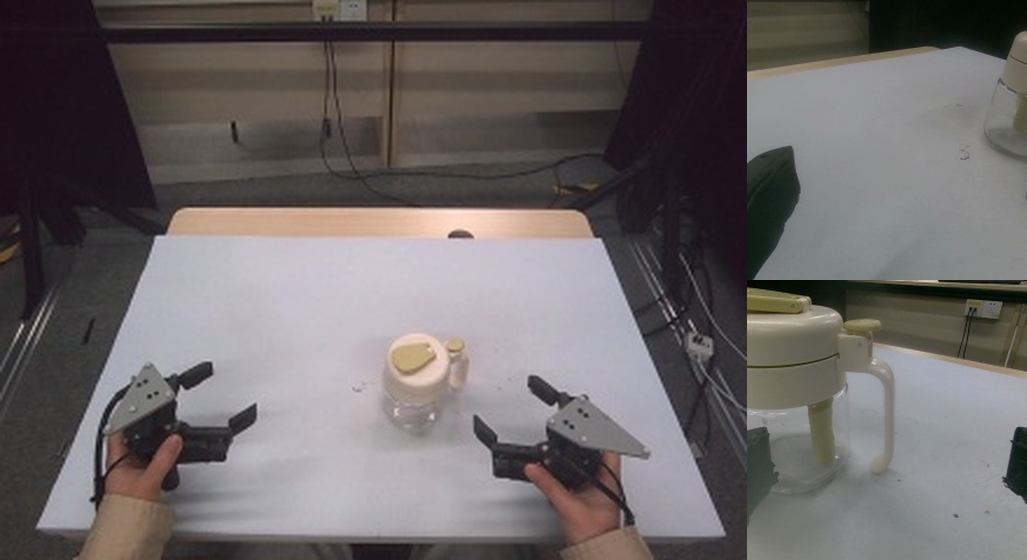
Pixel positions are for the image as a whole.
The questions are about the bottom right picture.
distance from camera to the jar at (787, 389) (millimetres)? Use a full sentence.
The jar at (787, 389) is at a depth of 131 millimetres.
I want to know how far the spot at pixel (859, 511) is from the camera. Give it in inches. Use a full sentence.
Looking through the camera, the spot at pixel (859, 511) is about 6.6 inches away.
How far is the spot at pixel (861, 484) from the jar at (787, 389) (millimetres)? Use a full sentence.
The distance separating the spot at pixel (861, 484) and the jar at (787, 389) is roughly 92 millimetres.
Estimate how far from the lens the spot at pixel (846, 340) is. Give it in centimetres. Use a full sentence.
The spot at pixel (846, 340) has a depth from the camera of 14.1 centimetres.
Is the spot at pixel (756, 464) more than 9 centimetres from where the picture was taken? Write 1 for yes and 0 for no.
0
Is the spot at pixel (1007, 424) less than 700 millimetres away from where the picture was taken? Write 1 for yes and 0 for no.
1
